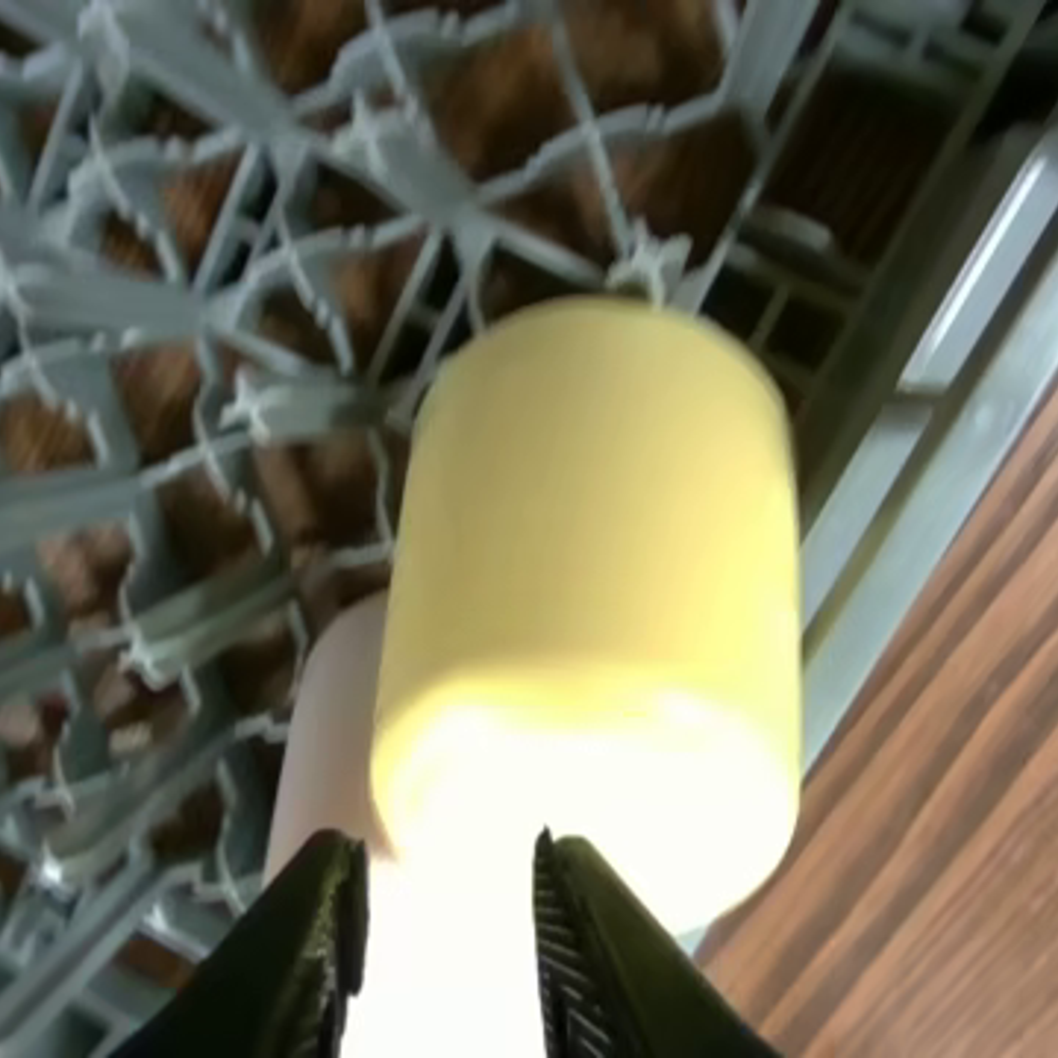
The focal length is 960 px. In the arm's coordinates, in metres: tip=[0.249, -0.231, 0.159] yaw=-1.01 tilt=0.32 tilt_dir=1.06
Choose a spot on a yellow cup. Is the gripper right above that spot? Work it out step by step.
Yellow cup: pixel (586, 715)
Going straight down, the gripper lands at: (498, 719)
Gap right in the image ≈ 0.013 m
Gap up in the image ≈ 0.002 m
Image right, in the arm's axes = (cos(yaw), sin(yaw)) = (cos(-1.01), sin(-1.01)) = (0.532, -0.847)
Image up, in the arm's axes = (-sin(yaw), cos(yaw)) = (0.847, 0.532)
Move = gap right × image right + gap up × image up = 0.013 × (0.532, -0.847) + 0.002 × (0.847, 0.532) = (0.009, -0.010) m
Goal = tip + move = (0.249, -0.231) + (0.009, -0.010) = (0.258, -0.241) m
Length of the move = √(0.009² + (-0.010)²) = 0.013 m
Lined up (within 0.02 m)? 0.013 < 0.02, so yes
